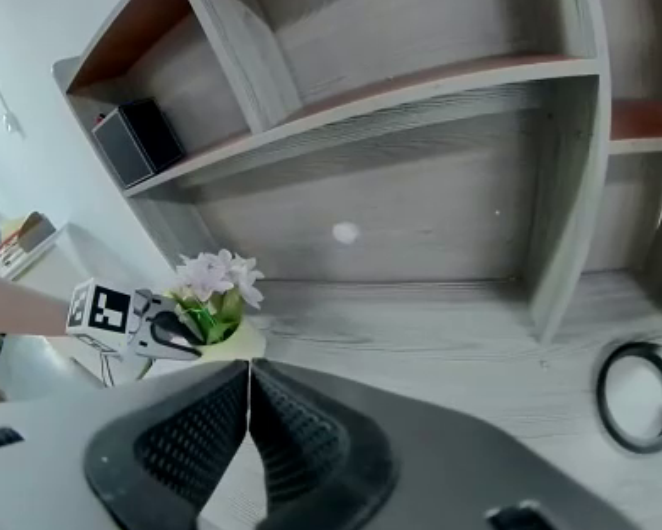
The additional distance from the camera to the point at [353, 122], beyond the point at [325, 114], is 10.8 cm.
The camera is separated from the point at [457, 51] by 24.0 cm.
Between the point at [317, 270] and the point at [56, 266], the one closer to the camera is the point at [317, 270].
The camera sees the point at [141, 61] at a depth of 28.1 cm.
